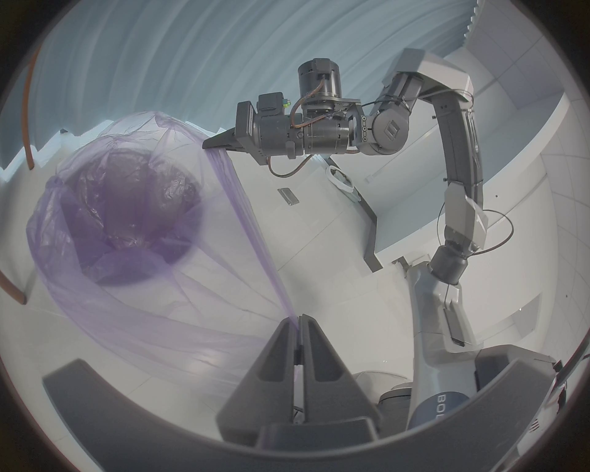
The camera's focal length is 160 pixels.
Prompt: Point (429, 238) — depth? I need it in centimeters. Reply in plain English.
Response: Along the camera's viewing axis, point (429, 238) is 85.5cm out.

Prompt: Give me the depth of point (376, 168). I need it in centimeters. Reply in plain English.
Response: Point (376, 168) sits 172.4cm from the camera.

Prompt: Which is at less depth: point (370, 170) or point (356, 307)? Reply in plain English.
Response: When point (370, 170) and point (356, 307) are compared by distance to the camera, the closer is point (356, 307).

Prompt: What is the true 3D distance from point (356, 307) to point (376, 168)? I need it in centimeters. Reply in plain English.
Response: The distance from point (356, 307) to point (376, 168) is 167.6cm.

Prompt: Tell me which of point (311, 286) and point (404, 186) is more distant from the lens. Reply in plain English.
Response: From the camera's viewpoint, the farther of point (311, 286) and point (404, 186) is point (404, 186).

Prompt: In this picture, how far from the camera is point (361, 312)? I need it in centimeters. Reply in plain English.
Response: Point (361, 312) has a depth from the camera of 75.5cm.

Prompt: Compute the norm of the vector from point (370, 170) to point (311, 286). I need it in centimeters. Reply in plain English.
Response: The distance separating point (370, 170) and point (311, 286) is roughly 174.5cm.

